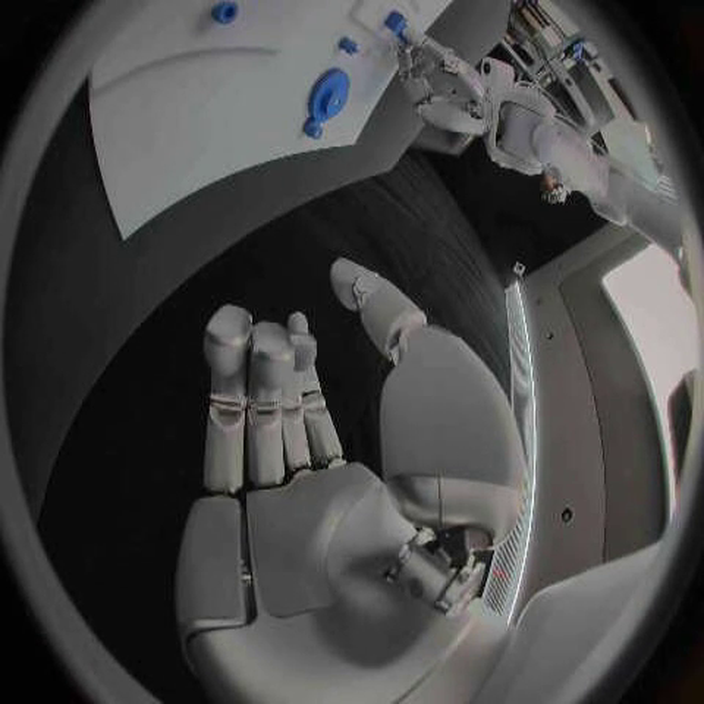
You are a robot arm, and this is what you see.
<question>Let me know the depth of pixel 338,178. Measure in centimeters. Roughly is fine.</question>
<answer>about 41 centimeters</answer>
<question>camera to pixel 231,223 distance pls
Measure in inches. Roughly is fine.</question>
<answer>about 9 inches</answer>
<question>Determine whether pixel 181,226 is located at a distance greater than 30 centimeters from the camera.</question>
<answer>no</answer>
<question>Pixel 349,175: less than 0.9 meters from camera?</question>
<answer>yes</answer>
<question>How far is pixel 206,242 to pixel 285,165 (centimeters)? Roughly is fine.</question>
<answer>about 15 centimeters</answer>
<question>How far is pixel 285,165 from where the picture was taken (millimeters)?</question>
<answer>about 236 millimeters</answer>
